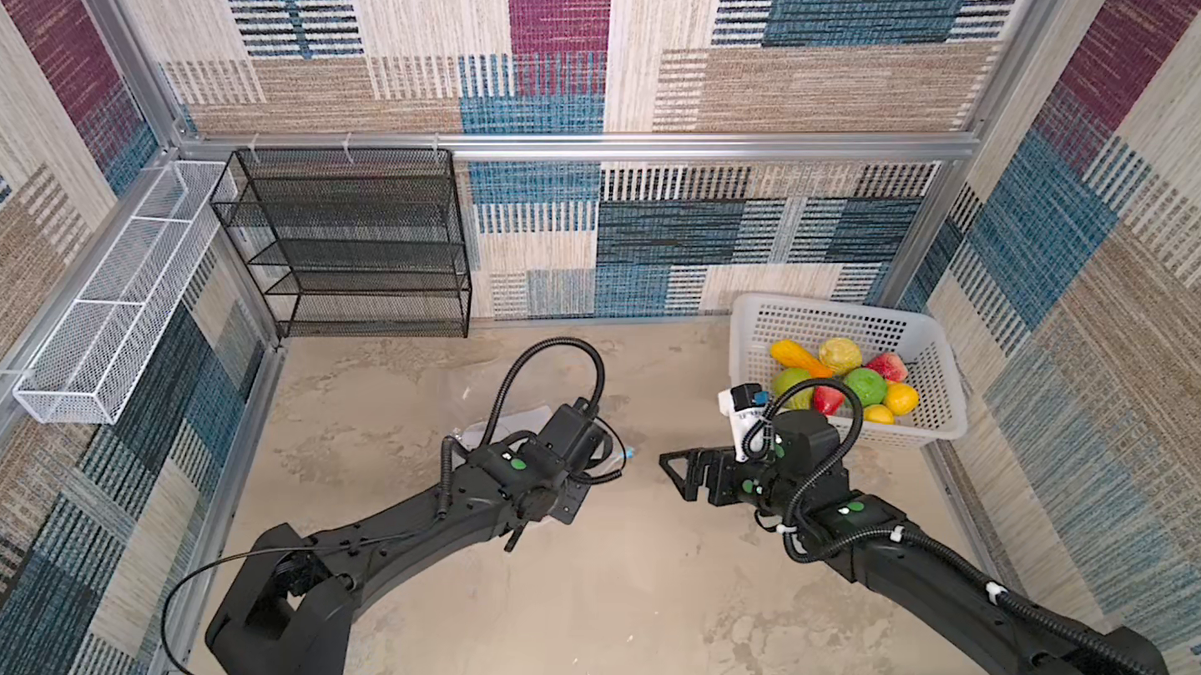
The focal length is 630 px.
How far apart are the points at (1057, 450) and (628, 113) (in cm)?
74.7
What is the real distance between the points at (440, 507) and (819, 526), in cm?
37.5
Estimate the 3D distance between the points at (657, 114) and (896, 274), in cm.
56.6
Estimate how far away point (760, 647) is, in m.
0.849
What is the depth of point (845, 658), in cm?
83.9
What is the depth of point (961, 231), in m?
1.016
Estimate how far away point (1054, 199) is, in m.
0.825
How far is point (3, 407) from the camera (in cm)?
62.0
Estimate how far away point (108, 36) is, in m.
0.809
